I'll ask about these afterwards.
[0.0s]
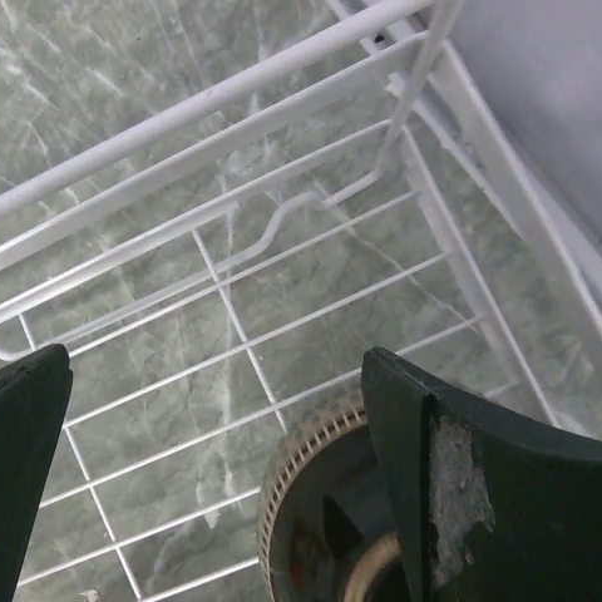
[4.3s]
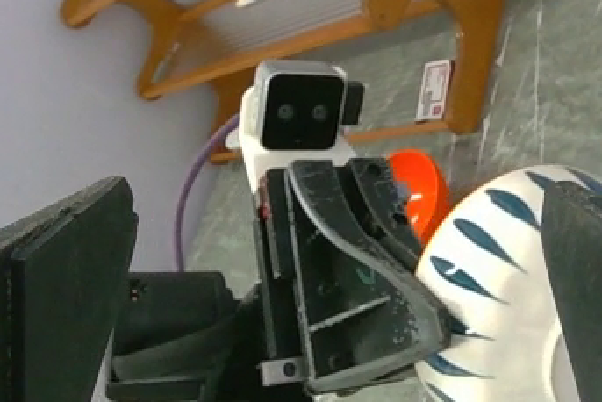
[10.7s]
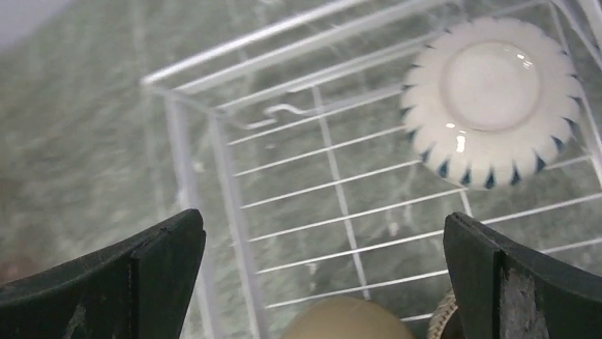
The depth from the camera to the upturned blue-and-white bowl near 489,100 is 230 mm.
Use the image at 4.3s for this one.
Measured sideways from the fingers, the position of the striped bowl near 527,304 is 57 mm to the right.
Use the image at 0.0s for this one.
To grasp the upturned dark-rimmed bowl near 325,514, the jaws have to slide right.
